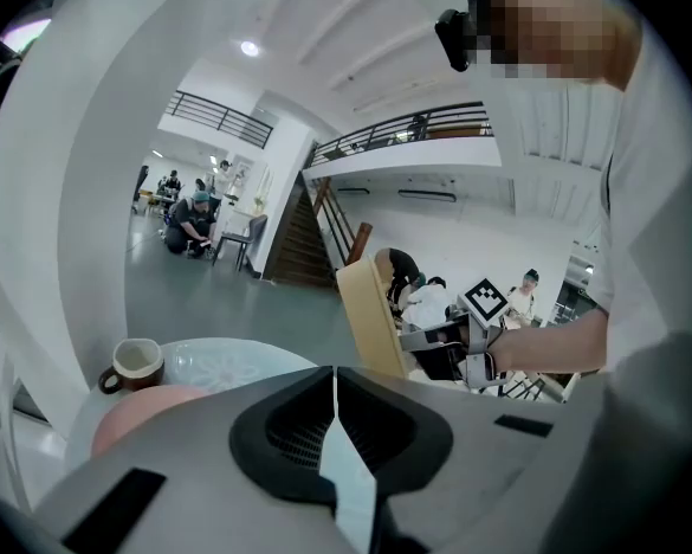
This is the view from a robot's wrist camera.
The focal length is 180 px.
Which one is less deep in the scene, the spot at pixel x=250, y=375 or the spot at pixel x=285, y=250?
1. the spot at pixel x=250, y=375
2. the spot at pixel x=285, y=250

1

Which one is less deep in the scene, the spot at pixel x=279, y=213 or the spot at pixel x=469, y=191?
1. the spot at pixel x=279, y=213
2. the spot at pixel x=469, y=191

1

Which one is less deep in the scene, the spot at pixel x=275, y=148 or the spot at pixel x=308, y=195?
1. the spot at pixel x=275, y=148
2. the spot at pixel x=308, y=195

1

